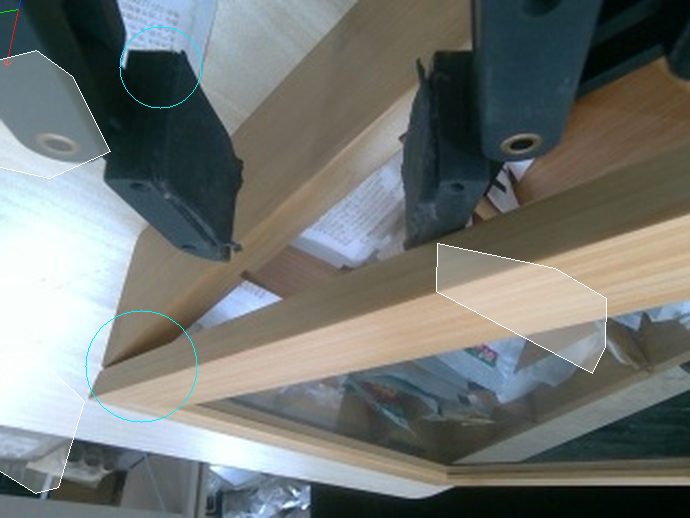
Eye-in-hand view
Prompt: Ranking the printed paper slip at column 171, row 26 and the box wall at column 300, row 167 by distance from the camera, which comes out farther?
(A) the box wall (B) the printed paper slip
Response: (B) the printed paper slip

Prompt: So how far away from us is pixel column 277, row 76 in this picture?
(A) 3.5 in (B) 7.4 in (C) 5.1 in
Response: (B) 7.4 in

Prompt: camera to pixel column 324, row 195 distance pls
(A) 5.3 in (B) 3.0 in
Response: (A) 5.3 in

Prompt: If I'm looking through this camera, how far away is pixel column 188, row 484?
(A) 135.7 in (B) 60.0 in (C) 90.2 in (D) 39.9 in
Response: (B) 60.0 in

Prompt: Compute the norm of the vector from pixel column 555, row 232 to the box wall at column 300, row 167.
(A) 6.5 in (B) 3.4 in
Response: (B) 3.4 in

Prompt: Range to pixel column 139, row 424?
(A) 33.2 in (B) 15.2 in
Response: (B) 15.2 in

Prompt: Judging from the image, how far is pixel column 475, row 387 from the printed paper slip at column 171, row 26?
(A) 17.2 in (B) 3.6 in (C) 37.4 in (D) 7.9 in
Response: (D) 7.9 in

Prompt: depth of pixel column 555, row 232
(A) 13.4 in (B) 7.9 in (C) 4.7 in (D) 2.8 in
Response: (D) 2.8 in

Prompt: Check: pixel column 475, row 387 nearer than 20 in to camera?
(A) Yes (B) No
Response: (A) Yes

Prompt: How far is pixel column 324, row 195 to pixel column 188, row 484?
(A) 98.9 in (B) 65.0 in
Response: (B) 65.0 in

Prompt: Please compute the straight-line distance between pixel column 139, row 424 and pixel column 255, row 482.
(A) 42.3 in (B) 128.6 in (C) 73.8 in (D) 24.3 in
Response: (C) 73.8 in

